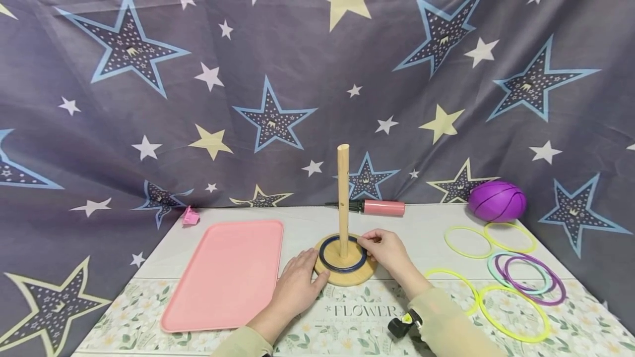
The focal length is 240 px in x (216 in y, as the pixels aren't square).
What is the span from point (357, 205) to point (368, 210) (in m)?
0.041

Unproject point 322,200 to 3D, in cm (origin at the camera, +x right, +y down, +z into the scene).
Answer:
(-0.4, 7.9, 77.1)

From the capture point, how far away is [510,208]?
1.965ft

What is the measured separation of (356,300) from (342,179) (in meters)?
0.288

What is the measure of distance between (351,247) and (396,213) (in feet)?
0.624

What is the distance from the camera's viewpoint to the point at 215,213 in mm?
767

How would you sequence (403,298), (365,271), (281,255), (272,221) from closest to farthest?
1. (403,298)
2. (365,271)
3. (281,255)
4. (272,221)

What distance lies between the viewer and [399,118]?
0.621m

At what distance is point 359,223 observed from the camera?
68.8cm

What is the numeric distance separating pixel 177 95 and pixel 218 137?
5.28 inches

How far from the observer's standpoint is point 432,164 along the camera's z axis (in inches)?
27.02

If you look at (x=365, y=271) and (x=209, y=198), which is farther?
(x=209, y=198)

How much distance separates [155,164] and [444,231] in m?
0.767

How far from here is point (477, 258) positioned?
569mm

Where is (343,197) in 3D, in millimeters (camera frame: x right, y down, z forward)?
(39, 39, 456)

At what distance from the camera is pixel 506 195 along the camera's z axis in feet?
1.972

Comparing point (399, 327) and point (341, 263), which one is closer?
point (399, 327)

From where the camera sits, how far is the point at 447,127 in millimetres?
611

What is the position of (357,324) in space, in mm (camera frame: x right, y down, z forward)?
(64, 309, 456)

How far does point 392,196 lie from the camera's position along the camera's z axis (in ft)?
2.463

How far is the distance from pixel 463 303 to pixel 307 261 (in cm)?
33.1

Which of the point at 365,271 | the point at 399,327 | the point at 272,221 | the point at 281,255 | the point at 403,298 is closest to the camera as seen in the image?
the point at 399,327

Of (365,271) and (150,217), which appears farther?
(150,217)
